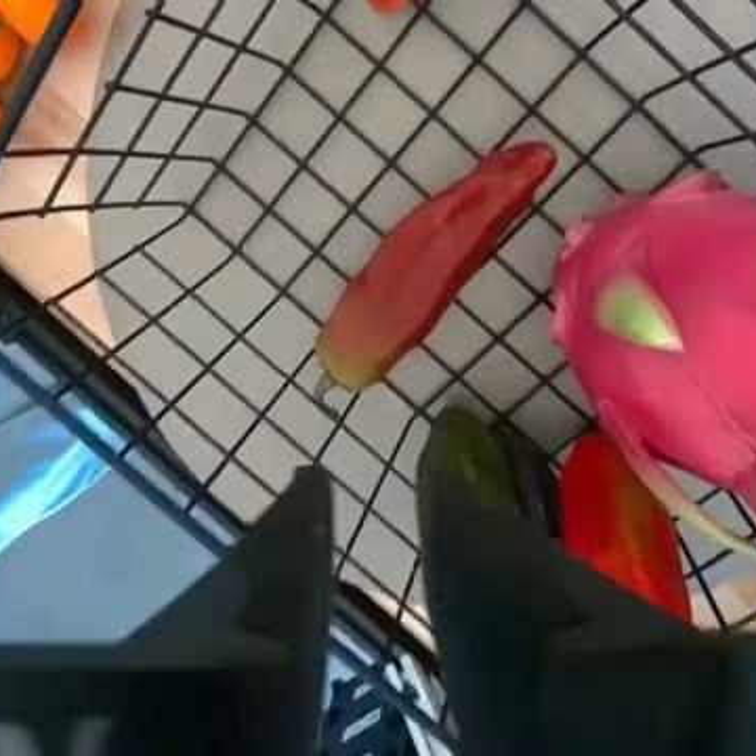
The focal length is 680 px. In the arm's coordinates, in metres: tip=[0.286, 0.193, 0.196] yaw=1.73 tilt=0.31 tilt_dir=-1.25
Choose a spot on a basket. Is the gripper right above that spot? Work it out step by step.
Basket: at (297, 112)
Where the gripper would land: (475, 252)
Offset right in the image ≈ -0.081 m
Offset up in the image ≈ 0.049 m
Image right, in the arm's axes = (cos(yaw), sin(yaw)) = (cos(1.73), sin(1.73)) = (-0.159, 0.987)
Image up, in the arm's axes = (-sin(yaw), cos(yaw)) = (-0.987, -0.159)
Move = offset right · image right + offset up · image up = -0.081 · (-0.159, 0.987) + 0.049 · (-0.987, -0.159) = (-0.035, -0.088) m
New position = tip + move = (0.286, 0.193) + (-0.035, -0.088) = (0.251, 0.105) m
Length of the move = √((-0.035)² + (-0.088)²) = 0.095 m
Lined up (within 0.02 m)? 0.095 ≥ 0.02, so no
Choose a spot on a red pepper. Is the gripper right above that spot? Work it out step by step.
Red pepper: at (431, 253)
Where the gripper would land: (475, 252)
Offset right in the image ≈ -0.017 m
Offset up in the image ≈ 0.000 m
Image right, in the arm's axes = (cos(yaw), sin(yaw)) = (cos(1.73), sin(1.73)) = (-0.159, 0.987)
Image up, in the arm's axes = (-sin(yaw), cos(yaw)) = (-0.987, -0.159)
Move = offset right · image right + offset up · image up = -0.017 · (-0.159, 0.987) + 0.000 · (-0.987, -0.159) = (0.003, -0.017) m
New position = tip + move = (0.286, 0.193) + (0.003, -0.017) = (0.289, 0.176) m
Length of the move = √(0.003² + (-0.017)²) = 0.017 m
Lined up (within 0.02 m)? 0.017 < 0.02, so yes
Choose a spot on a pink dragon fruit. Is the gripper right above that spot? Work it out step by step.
Pink dragon fruit: at (740, 339)
Where the gripper would land: (475, 252)
Offset right in the image ≈ 0.076 m
Offset up in the image ≈ -0.001 m
Image right, in the arm's axes = (cos(yaw), sin(yaw)) = (cos(1.73), sin(1.73)) = (-0.159, 0.987)
Image up, in the arm's axes = (-sin(yaw), cos(yaw)) = (-0.987, -0.159)
Move = offset right · image right + offset up · image up = 0.076 · (-0.159, 0.987) + (-0.001) · (-0.987, -0.159) = (-0.011, 0.075) m
New position = tip + move = (0.286, 0.193) + (-0.011, 0.075) = (0.275, 0.268) m
Length of the move = √((-0.011)² + 0.075²) = 0.076 m
Lined up (within 0.02 m)? 0.076 ≥ 0.02, so no
